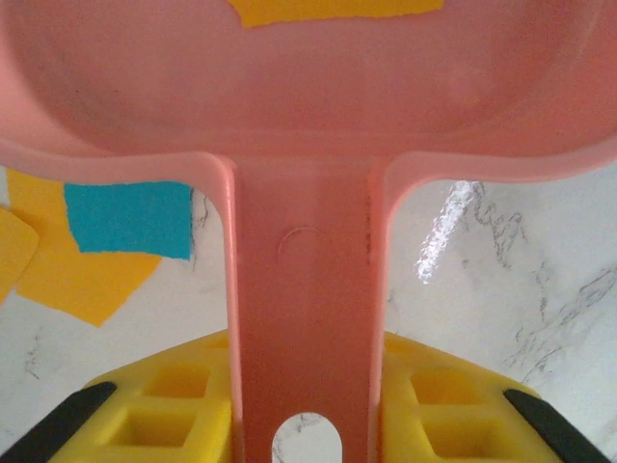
Q: Distance of the spot at (54, 364) from the lens? Answer in a sentence.
A: From the lens, the spot at (54, 364) is about 5.9 inches away.
Q: Estimate depth: the spot at (104, 149). Answer in a sentence.
A: The scene depth at the spot at (104, 149) is 3.3 inches.
Q: The spot at (50, 404) — depth? Answer in a sentence.
A: Along the camera's viewing axis, the spot at (50, 404) is 6.3 inches out.
Q: how far between the spot at (287, 88) and the spot at (144, 110)
Answer in a sentence.
A: The 3D distance between the spot at (287, 88) and the spot at (144, 110) comes to 1.4 inches.
Q: What's the distance between the spot at (71, 145) and the spot at (104, 149)? Answer in a sentence.
A: Going straight from the spot at (71, 145) to the spot at (104, 149) covers 0.3 inches.
Q: For this image, is the spot at (183, 385) less than 1.7 inches away from the camera? (yes/no)
A: No.
Q: What depth would a depth sensor at the camera report for the spot at (71, 145)? Answer in a sentence.
A: Relative to the camera, the spot at (71, 145) sits at a depth of 3.0 inches.
